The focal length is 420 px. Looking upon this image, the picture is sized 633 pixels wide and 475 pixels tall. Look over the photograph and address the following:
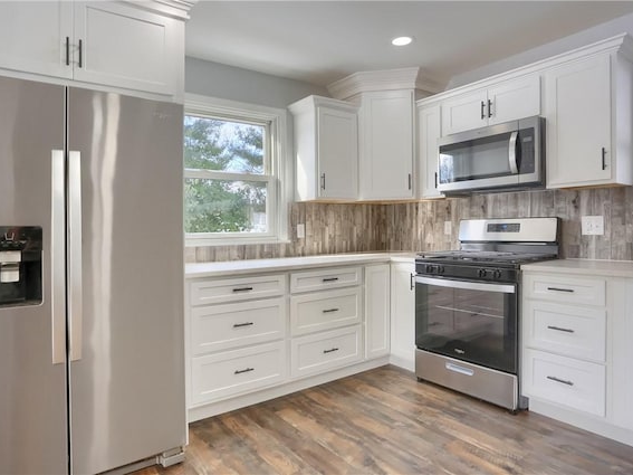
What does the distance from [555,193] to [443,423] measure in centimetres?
173

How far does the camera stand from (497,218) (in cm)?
327

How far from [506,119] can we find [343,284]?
1.63m

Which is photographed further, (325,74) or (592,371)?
(325,74)

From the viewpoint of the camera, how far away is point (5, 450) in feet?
5.40

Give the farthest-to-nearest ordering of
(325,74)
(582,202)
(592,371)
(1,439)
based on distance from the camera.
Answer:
(325,74), (582,202), (592,371), (1,439)

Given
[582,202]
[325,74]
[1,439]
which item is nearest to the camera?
[1,439]

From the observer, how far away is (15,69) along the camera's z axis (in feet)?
5.63

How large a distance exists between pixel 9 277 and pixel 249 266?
4.28 feet

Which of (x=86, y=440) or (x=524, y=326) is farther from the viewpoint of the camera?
(x=524, y=326)

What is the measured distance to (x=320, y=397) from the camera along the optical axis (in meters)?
2.85

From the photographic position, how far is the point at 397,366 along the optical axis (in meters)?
3.44

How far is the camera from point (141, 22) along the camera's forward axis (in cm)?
201

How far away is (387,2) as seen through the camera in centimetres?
241

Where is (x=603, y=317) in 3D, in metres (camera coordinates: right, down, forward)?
(1.54, 0.43, 2.28)

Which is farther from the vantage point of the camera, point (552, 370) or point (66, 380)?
point (552, 370)

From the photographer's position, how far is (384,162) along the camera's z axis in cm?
359

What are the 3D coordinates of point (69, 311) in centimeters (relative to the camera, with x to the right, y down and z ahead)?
(-103, 31, 174)

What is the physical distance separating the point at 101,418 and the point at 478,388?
2.20 m

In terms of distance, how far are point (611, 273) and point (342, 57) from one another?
2.25m

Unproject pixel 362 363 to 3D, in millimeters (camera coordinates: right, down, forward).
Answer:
(360, 995, 3322)

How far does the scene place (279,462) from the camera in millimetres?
2056

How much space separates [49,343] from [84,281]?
28 centimetres
